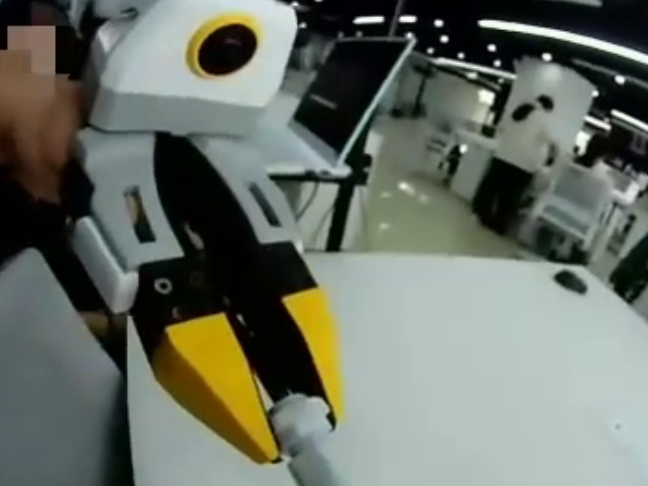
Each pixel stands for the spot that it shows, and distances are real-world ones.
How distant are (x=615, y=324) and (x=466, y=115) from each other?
5.080 metres

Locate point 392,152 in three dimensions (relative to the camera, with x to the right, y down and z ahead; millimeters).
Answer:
(858, -1199, 4958)

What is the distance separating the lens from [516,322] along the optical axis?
0.617 m

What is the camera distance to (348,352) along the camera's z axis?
1.507 feet

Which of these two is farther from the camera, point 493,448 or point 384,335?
point 384,335

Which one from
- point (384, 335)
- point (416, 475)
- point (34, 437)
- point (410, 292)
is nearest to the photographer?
point (34, 437)

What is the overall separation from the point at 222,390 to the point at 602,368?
0.713 m

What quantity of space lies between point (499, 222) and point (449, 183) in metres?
1.007

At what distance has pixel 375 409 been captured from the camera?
1.255 ft

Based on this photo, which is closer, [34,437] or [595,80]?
[34,437]

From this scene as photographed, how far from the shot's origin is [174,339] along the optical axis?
103 millimetres

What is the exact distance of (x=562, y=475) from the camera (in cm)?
32.6

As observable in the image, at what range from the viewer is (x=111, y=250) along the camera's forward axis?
112 millimetres

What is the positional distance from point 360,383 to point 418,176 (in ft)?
14.610

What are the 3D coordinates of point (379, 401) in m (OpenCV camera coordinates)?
(0.059, 0.170, 0.392)

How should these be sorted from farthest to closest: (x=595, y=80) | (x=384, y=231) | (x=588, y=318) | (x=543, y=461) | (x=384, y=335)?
(x=595, y=80) → (x=384, y=231) → (x=588, y=318) → (x=384, y=335) → (x=543, y=461)

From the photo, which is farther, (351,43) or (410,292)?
(351,43)

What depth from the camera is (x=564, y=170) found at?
2501mm

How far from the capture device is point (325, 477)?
0.097m

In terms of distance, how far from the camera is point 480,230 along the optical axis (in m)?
3.508

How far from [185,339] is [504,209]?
3827 millimetres

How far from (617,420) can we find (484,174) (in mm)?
3593

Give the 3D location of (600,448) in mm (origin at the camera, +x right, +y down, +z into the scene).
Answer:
(373, 254, 372)
